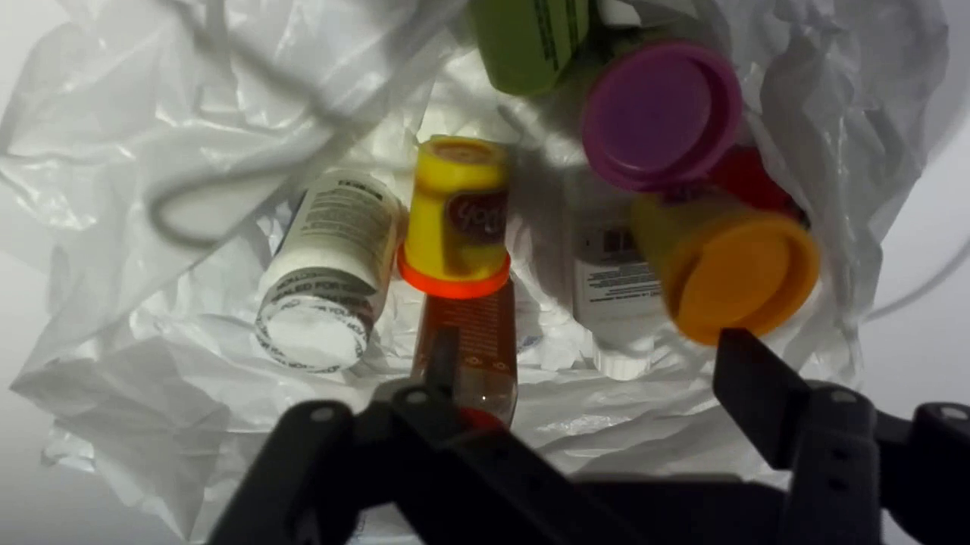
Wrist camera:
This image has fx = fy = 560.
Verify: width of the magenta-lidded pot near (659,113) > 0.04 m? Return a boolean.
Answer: True
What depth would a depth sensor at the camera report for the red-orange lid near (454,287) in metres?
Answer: 0.223 m
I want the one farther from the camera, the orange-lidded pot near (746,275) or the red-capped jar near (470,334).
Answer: The red-capped jar
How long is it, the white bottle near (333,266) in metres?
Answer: 0.089 m
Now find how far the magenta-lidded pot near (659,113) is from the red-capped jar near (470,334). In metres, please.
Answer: 0.116 m
